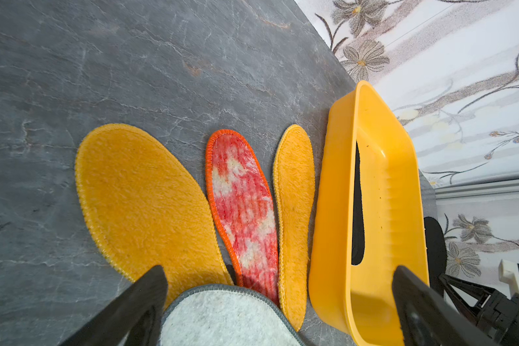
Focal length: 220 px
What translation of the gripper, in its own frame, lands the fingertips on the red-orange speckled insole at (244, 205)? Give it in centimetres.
left: 4.0cm, then down: 6.4cm, then forward: 12.3cm
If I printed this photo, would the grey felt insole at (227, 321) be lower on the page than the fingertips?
yes
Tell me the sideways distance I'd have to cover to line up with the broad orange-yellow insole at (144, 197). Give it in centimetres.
left: 10.8cm
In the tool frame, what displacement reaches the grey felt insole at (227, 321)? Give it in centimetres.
left: 4.5cm, then down: 11.1cm, then forward: 4.2cm
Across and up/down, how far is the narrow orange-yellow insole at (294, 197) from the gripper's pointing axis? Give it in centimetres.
right: 1.8cm, then down: 8.8cm
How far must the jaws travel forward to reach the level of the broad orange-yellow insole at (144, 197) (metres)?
0.078m
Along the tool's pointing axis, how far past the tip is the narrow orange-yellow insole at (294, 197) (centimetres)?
16.7cm
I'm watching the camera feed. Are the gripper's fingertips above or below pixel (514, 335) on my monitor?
above
